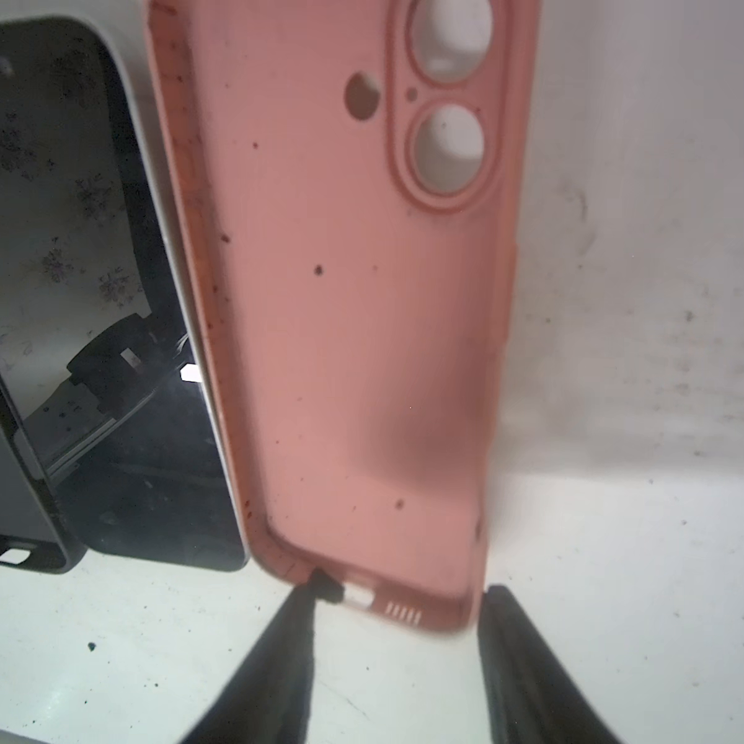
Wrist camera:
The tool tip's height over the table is 4 cm.
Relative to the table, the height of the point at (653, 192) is 0 cm.
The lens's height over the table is 10 cm.
